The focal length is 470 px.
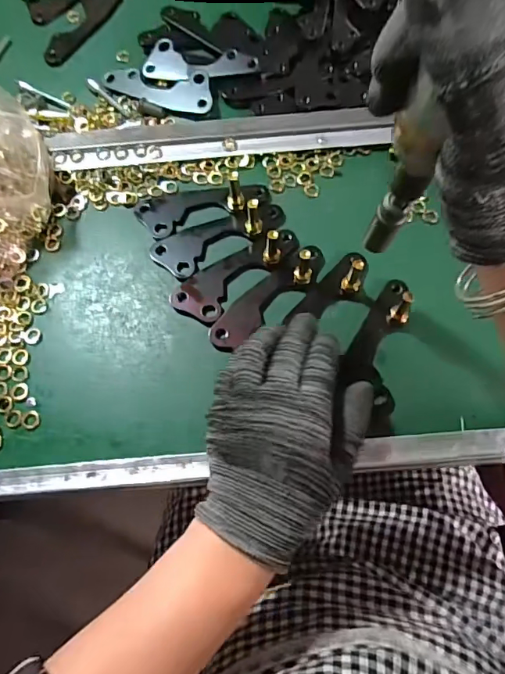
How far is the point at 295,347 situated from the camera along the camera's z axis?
11.78 inches

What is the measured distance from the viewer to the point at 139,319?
1.193 feet

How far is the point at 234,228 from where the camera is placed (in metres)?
0.385

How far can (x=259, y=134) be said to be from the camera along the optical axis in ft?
1.357

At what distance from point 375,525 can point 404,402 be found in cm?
18.3

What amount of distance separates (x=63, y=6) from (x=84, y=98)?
132mm

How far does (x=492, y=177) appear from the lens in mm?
158

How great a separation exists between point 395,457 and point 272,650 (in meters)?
0.155

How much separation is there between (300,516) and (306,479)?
22 mm

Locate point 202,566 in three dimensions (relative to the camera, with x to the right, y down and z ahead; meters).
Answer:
(-0.029, 0.134, 0.274)

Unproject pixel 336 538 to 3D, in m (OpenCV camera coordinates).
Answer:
(0.083, 0.199, 0.465)

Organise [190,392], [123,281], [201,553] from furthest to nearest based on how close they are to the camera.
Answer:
[123,281] > [190,392] > [201,553]

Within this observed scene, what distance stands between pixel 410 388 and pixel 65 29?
47.9 cm

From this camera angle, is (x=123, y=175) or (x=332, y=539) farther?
(x=332, y=539)

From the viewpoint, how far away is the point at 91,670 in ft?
0.787

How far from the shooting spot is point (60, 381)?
34.7 cm

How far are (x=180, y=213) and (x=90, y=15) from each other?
0.260 m

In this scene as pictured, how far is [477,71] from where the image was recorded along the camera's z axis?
0.135m

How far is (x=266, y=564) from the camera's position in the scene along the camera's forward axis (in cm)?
26.2

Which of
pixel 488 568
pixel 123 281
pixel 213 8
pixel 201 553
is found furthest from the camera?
pixel 213 8

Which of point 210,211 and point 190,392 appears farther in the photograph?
point 210,211

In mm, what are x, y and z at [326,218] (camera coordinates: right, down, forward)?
(62, -99, 393)
